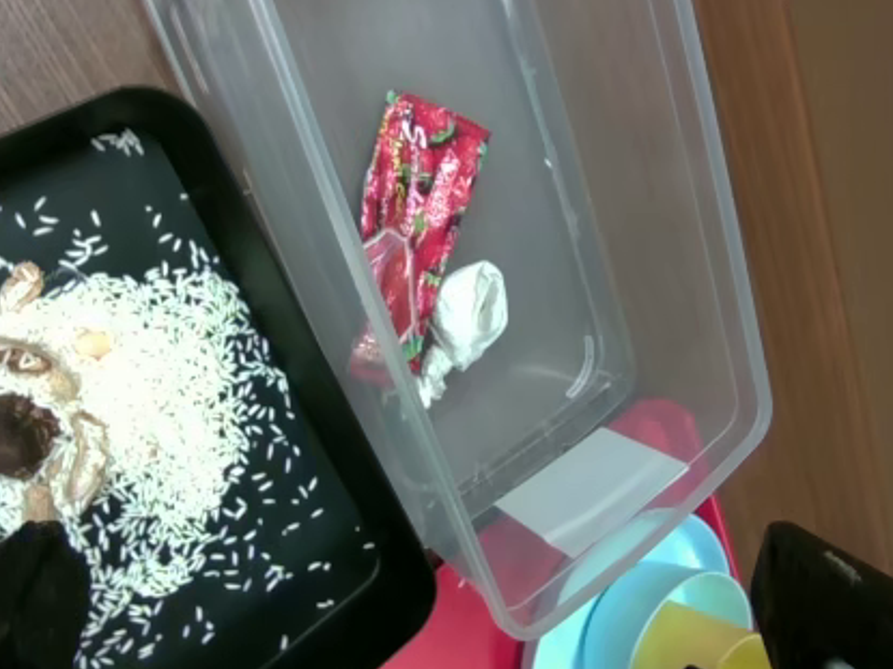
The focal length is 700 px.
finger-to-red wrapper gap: 10.7 inches.
